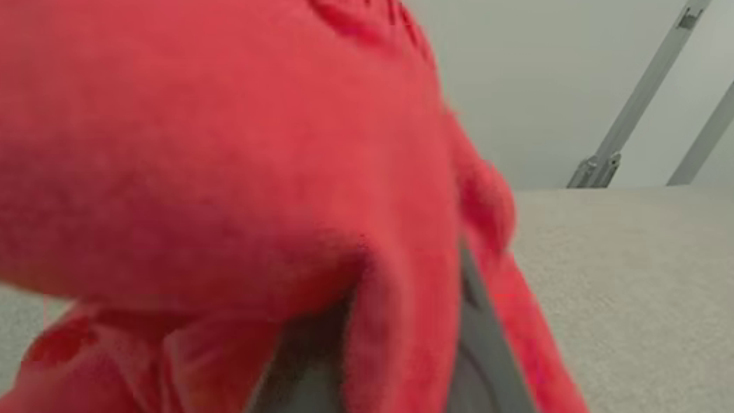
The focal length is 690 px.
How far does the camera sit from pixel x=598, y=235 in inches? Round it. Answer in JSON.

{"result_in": 19}

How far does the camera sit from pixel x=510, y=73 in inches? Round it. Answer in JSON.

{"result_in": 36}

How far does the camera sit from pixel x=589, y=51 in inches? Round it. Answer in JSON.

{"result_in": 39}

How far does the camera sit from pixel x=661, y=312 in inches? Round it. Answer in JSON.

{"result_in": 16}

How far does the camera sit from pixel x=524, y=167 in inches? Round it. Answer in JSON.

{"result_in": 43}

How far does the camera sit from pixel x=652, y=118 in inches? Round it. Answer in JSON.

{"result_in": 47}

